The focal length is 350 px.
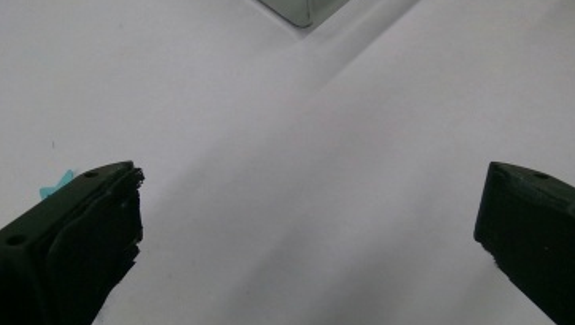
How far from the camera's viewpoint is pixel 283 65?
0.168 m

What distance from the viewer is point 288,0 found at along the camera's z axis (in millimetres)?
181

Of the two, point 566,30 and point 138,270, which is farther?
point 566,30

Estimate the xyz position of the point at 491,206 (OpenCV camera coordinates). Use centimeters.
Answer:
(4.8, 1.0, 8.1)

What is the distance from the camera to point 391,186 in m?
0.138

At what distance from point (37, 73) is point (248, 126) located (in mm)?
126

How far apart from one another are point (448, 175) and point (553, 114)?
52mm

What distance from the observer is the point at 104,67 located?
0.181 metres

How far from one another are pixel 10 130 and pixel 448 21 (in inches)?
8.86

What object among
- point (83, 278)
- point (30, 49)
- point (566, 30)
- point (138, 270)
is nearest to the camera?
point (83, 278)

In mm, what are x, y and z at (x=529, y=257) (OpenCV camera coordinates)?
(51, 20, 72)

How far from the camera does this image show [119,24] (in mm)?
191

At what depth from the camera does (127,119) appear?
6.53 inches

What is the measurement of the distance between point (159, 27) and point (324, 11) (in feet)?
0.293

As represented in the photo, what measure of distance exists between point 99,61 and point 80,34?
0.026 meters

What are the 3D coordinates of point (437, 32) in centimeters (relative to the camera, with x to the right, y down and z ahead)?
(7.1, -6.2, 16.5)

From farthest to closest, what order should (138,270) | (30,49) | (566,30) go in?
(30,49) > (566,30) > (138,270)

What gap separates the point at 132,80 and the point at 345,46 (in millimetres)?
109

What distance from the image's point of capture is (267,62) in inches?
6.67

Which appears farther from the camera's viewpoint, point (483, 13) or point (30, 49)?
point (30, 49)

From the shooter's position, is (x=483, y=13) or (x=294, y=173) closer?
(x=294, y=173)

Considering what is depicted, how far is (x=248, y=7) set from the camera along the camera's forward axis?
0.185 meters

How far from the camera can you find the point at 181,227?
0.141 meters
